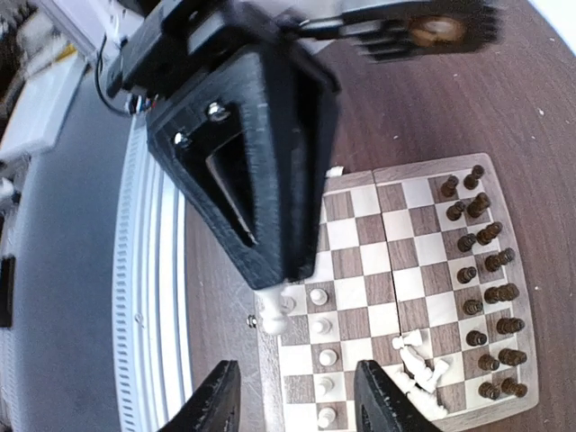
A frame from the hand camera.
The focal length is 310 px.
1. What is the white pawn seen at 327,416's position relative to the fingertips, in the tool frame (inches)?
1.2 inches right; 7.3 inches down; 3.3 inches forward.
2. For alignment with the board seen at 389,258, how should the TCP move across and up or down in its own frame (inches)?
3.7 inches right; 2.8 inches down.
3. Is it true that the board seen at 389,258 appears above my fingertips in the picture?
Yes.
